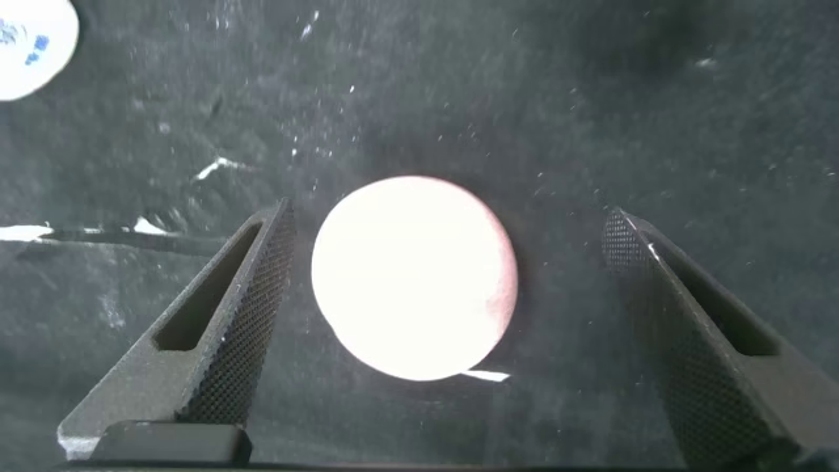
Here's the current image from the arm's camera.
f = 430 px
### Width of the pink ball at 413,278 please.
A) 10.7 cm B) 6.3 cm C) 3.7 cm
B)

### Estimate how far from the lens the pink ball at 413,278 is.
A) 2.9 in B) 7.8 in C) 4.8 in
C)

